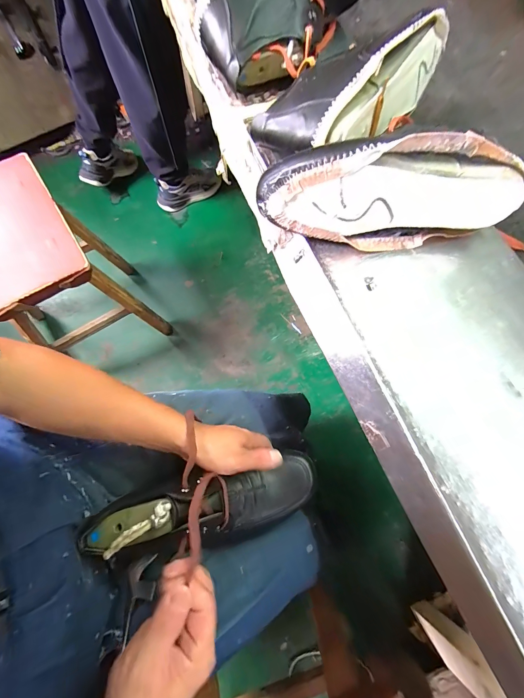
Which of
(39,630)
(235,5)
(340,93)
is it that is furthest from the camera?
(235,5)

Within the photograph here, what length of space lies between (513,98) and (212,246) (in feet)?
2.788

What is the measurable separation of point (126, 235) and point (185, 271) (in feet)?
0.882

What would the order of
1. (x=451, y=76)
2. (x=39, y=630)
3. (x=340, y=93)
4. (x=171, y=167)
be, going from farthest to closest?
1. (x=171, y=167)
2. (x=451, y=76)
3. (x=340, y=93)
4. (x=39, y=630)

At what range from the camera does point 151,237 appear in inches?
44.95

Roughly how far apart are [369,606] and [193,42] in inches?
48.90

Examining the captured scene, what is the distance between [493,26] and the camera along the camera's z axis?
1.770 feet

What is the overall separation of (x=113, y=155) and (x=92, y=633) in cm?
132.1

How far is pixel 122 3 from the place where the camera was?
634 millimetres

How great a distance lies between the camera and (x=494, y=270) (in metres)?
0.347

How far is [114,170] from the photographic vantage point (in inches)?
44.17

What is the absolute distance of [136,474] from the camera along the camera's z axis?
1.314ft

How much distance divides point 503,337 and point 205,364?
31.04 inches

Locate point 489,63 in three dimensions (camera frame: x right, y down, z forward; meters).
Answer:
(0.361, -0.456, 0.511)

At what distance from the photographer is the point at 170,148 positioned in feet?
2.908

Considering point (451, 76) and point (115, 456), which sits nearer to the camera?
point (115, 456)

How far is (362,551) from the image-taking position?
0.823 meters

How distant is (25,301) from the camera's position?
56.8 cm

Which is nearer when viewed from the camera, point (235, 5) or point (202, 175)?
point (235, 5)

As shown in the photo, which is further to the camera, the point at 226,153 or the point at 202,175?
the point at 202,175

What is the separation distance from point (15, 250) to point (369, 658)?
1.212 m

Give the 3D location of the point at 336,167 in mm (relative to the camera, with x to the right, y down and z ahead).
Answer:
(66, -165, 283)

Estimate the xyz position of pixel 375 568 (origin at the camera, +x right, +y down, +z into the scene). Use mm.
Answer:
(298, 583, 811)
